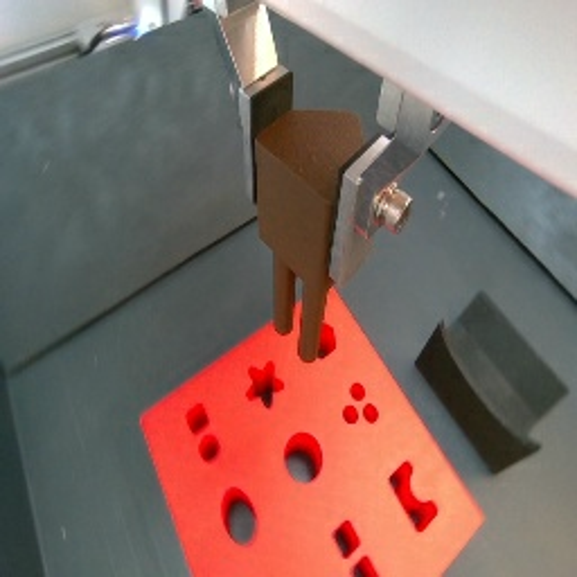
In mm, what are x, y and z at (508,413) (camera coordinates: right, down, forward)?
(257, 105, 397)

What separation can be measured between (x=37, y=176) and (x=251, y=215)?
25.4cm

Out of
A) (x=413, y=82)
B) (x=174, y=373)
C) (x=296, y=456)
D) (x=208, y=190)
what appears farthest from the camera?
(x=208, y=190)

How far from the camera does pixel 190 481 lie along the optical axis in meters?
0.314

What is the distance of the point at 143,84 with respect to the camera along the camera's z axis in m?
0.417

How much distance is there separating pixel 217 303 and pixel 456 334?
0.301 m

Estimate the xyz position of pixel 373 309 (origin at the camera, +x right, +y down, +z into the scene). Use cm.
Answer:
(11.7, 1.9, 45.5)

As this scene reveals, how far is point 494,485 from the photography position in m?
0.370

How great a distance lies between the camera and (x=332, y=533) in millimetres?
301

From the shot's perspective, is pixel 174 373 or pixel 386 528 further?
pixel 174 373

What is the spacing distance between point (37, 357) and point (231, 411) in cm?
24.9

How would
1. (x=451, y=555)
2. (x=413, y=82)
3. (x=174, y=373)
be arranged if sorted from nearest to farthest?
(x=413, y=82) → (x=451, y=555) → (x=174, y=373)

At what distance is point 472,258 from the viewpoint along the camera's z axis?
0.497 meters

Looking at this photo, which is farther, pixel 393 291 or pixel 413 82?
pixel 393 291

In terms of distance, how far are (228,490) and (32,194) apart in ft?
1.042

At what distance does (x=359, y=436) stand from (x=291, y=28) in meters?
0.406

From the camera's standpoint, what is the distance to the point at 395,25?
2.79 inches

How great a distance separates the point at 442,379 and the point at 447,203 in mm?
240

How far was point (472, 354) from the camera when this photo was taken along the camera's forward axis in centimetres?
42.6

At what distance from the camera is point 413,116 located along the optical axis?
94 millimetres

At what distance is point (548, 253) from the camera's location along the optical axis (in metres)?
0.483

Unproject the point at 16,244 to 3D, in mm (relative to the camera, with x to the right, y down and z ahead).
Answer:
(-290, -38, 382)
